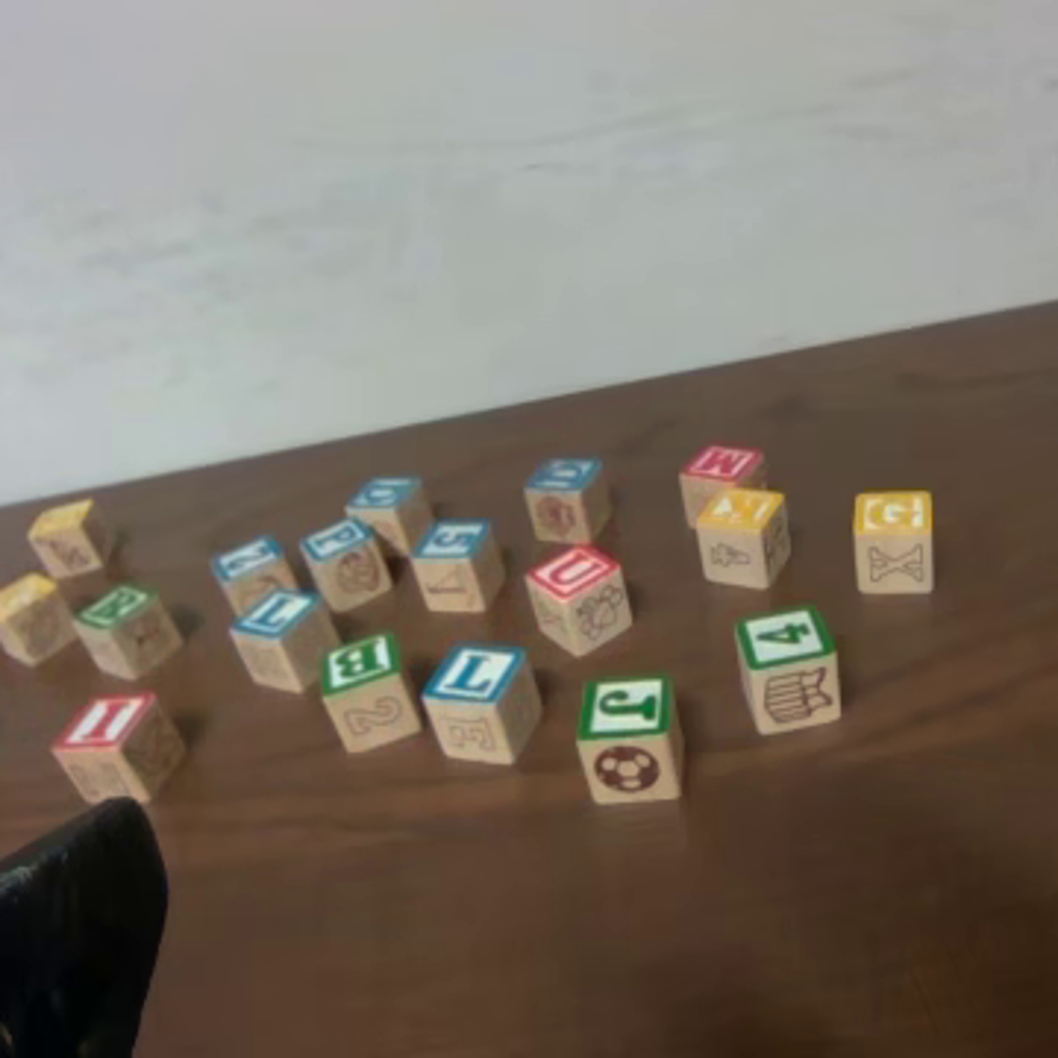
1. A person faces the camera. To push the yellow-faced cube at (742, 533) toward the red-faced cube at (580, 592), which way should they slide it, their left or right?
right
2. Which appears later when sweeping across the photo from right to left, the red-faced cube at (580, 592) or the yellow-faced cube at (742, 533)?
the red-faced cube
